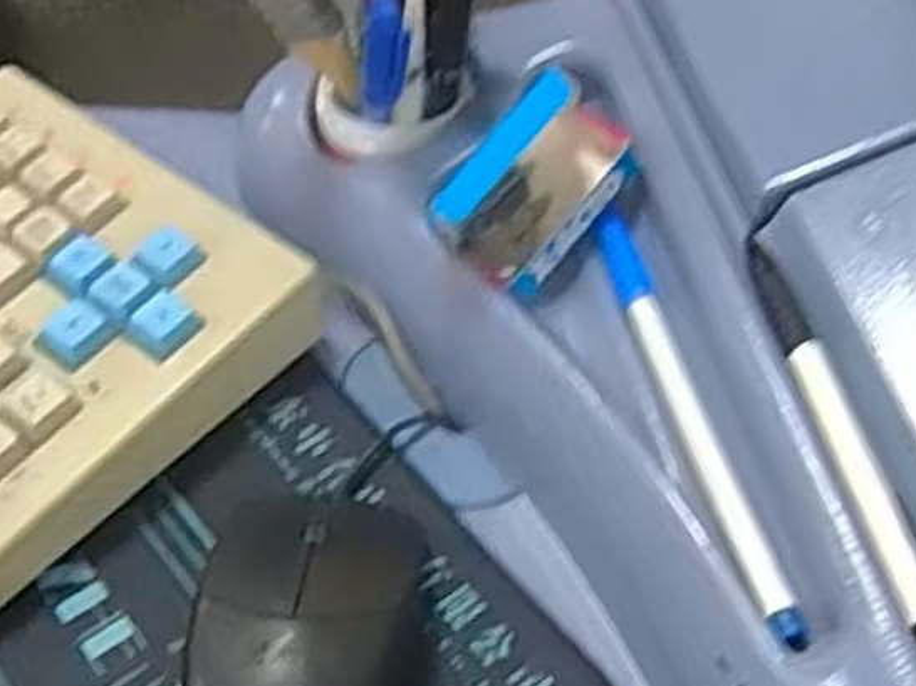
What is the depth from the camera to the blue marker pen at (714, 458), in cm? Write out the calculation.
Edges: (598, 216), (797, 651)
Actual size across the line of sight: about 13.7 cm
Apparent size = sqrt((797 - 598)^2 + (651 - 216)^2) = 478 px
Focal length: about 1200 px
Depth = focal length * actual size / apparent size = 1200 * 13.7 / 478 = 34.4 cm
